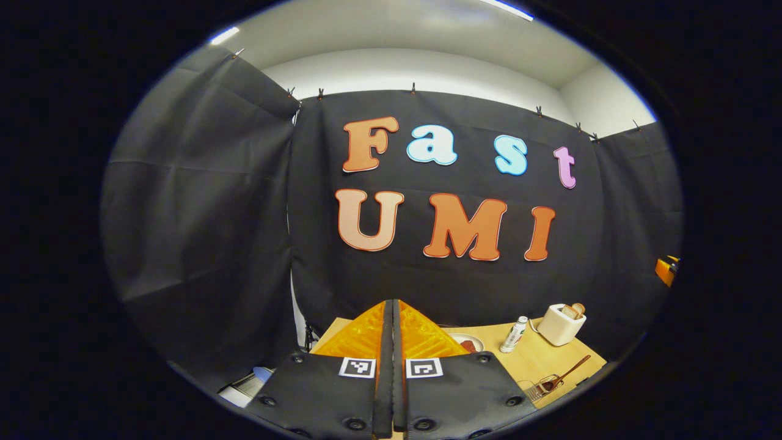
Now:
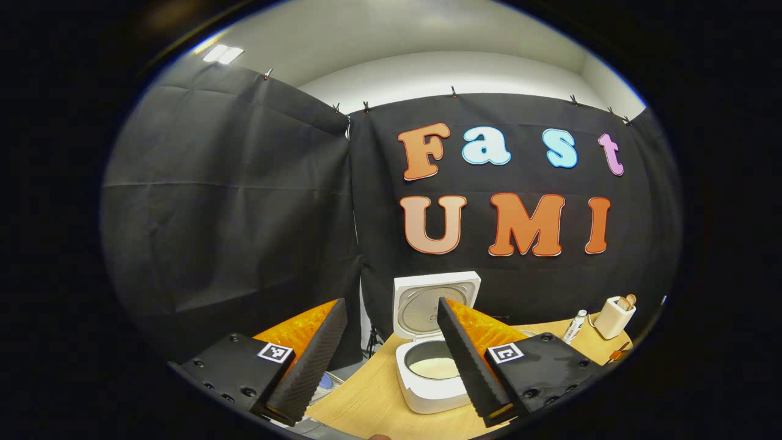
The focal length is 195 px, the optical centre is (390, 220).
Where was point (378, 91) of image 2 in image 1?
[340, 81]
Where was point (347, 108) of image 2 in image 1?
[302, 94]
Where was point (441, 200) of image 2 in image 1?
[378, 195]
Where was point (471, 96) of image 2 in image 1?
[431, 94]
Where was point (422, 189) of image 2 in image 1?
[360, 182]
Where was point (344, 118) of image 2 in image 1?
[295, 103]
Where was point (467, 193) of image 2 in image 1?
[406, 190]
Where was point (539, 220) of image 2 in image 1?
[478, 224]
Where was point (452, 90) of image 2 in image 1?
[412, 87]
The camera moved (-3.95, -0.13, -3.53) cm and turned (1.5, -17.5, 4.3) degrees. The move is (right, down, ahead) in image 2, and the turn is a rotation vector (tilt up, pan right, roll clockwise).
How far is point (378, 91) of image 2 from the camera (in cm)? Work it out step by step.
In image 1: (340, 81)
Lens distortion: too large to triangulate
Depth by eye ≈ 102.6 cm
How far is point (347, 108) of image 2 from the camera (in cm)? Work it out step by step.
In image 1: (302, 94)
Lens distortion: too large to triangulate
Depth by eye ≈ 109.3 cm
